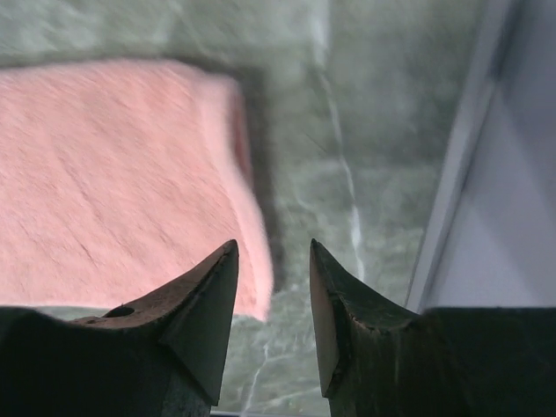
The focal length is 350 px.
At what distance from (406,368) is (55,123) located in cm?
18.7

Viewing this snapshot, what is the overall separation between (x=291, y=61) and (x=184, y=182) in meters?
0.08

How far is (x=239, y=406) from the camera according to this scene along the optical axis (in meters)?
0.39

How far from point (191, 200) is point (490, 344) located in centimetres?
17.5

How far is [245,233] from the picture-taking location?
0.20 m

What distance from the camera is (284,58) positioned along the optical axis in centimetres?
14.2

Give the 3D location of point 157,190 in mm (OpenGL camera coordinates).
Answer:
(-65, 10, -189)

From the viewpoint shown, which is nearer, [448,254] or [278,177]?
[278,177]

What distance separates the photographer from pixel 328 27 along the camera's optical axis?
132 mm

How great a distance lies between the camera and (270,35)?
0.14 m

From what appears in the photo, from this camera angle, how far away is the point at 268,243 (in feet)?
0.70

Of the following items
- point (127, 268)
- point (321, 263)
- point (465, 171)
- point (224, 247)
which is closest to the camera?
point (321, 263)

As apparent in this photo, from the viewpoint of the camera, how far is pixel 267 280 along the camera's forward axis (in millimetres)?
223

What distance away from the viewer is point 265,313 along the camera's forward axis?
24.0 cm

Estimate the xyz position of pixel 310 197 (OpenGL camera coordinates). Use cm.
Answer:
(1.7, 0.6, -18.7)

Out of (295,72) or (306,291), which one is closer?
(295,72)

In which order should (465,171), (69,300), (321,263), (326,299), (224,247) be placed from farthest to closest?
1. (69,300)
2. (465,171)
3. (224,247)
4. (321,263)
5. (326,299)

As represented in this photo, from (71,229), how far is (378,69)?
20.1 cm

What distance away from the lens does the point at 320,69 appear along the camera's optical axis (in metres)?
0.14

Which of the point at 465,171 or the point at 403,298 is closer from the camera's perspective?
the point at 465,171

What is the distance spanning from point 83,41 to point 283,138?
0.310 feet

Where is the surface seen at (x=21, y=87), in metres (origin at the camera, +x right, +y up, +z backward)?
(-0.118, 0.056, -0.160)

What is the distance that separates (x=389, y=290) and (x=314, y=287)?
0.13 metres
